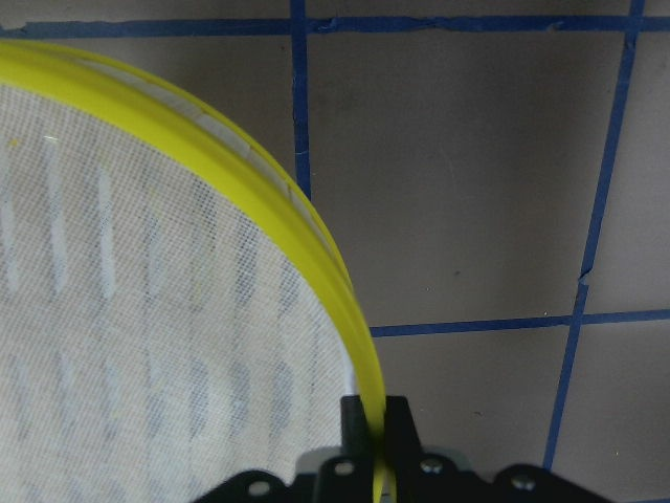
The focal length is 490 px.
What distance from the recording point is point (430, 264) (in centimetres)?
39.3

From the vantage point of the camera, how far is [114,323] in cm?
22.4

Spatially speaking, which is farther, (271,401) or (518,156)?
(518,156)

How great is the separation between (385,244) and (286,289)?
205mm

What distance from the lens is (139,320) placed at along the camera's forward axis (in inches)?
8.73

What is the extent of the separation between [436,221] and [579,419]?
0.847 ft

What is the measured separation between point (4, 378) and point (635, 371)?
493 mm

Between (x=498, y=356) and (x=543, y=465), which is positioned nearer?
(x=498, y=356)

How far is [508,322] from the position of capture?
0.420 m

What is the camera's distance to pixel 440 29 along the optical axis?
0.329 meters

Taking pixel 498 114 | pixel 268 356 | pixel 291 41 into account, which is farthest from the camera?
pixel 498 114

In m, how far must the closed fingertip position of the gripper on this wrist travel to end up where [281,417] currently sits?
0.060

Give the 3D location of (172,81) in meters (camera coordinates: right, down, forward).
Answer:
(-0.111, -0.114, 0.326)

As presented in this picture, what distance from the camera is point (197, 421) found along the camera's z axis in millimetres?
228

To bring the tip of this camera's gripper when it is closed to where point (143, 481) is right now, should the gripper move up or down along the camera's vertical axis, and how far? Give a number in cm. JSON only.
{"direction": "down", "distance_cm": 5.4}

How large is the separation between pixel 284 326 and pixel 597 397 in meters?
0.393

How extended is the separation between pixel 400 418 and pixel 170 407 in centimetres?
13.4

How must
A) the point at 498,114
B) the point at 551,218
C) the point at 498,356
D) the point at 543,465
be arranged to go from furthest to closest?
the point at 543,465 > the point at 498,356 > the point at 551,218 > the point at 498,114

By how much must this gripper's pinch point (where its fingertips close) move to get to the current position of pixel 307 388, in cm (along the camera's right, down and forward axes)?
(-2.4, -0.3, 3.5)

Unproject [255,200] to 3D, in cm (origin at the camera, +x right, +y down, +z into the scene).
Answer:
(-2.0, -1.3, 12.1)

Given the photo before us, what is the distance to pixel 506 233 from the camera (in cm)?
38.9

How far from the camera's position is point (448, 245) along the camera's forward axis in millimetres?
389

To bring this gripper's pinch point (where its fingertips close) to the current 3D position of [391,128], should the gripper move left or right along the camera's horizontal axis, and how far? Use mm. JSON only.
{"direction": "right", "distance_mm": 27}

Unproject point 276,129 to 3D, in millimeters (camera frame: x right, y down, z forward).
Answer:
(-43, -86, 344)

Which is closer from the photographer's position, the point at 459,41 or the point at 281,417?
the point at 281,417

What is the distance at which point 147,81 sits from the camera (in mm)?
128

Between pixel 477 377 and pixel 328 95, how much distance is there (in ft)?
0.911
